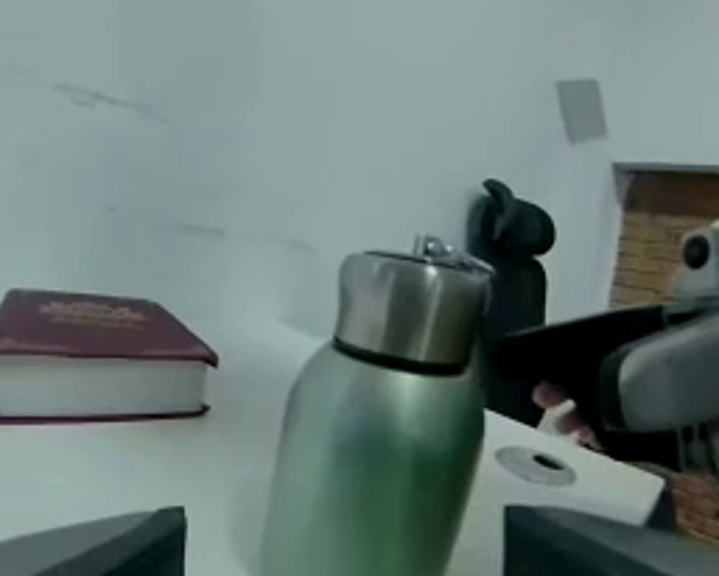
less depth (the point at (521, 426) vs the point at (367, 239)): the point at (521, 426)
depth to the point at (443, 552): 13.1 centimetres
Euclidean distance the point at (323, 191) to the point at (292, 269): 15.3 centimetres
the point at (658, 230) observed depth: 135.6 centimetres
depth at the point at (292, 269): 73.2 centimetres
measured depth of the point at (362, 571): 12.0 centimetres
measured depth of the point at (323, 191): 75.1 centimetres
